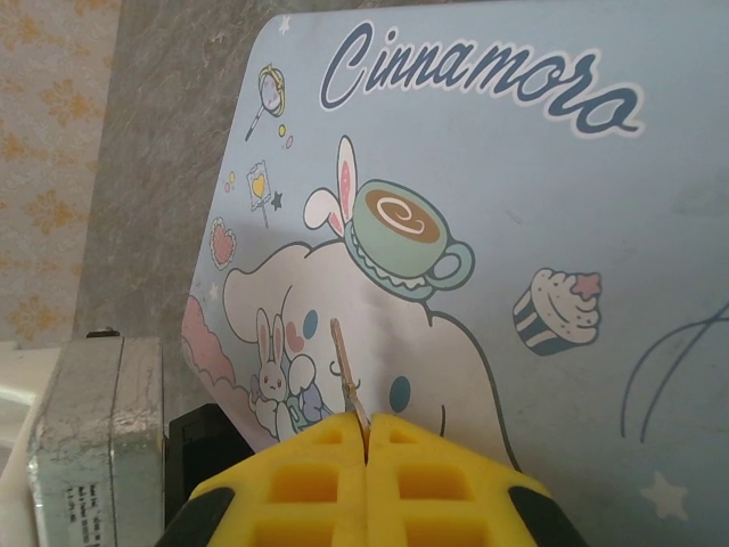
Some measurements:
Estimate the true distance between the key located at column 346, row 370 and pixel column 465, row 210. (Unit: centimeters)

roughly 4.6 cm

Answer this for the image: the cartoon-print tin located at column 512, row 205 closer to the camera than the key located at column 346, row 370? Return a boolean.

True

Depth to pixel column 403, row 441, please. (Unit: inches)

3.2 in, roughly.

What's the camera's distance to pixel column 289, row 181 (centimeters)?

The camera is 13.2 cm from pixel column 289, row 181.

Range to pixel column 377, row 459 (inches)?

Maybe 2.8 in.

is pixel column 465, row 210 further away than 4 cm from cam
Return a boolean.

True

